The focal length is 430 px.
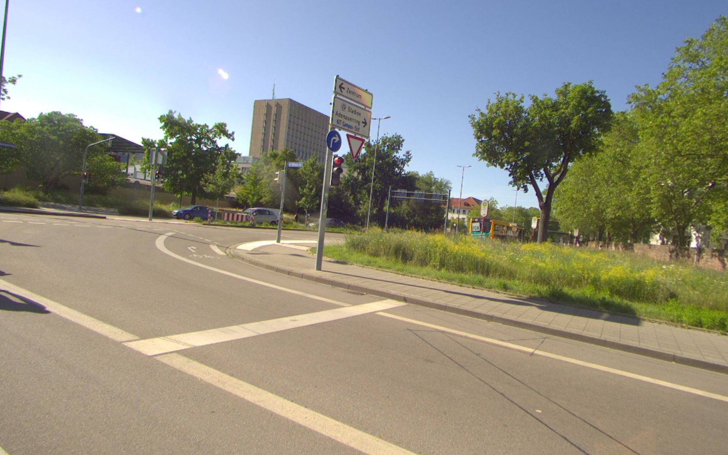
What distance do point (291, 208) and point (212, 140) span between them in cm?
1768

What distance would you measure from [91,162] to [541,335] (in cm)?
4762

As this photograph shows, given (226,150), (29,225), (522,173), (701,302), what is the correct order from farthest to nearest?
(226,150) > (522,173) > (29,225) > (701,302)

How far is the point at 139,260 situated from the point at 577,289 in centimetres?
1172

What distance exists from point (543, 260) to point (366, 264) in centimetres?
648

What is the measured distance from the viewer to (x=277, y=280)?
10388 mm

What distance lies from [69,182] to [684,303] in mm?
59414

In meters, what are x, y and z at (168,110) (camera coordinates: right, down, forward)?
(-22.91, -13.20, 50.76)

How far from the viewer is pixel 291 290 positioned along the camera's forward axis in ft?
30.4

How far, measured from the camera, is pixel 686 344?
7.86m

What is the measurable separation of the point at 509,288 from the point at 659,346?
439 cm

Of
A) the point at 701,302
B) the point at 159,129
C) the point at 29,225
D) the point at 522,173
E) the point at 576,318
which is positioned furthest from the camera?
the point at 159,129

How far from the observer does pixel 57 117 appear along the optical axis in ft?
133

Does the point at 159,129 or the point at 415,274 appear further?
the point at 159,129

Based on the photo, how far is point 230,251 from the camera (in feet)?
51.0

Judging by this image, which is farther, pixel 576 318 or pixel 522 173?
pixel 522 173

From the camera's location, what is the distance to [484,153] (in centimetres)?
2627

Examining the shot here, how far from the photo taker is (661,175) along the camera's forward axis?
3250cm

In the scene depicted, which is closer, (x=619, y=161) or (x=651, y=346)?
(x=651, y=346)

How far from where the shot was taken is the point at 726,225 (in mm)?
28338

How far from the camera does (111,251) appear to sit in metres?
11.7

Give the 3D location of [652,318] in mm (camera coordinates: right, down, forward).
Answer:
(6554, 1991, 9737)

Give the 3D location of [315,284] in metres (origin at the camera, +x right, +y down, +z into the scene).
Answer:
(-1.19, 1.35, 10.48)
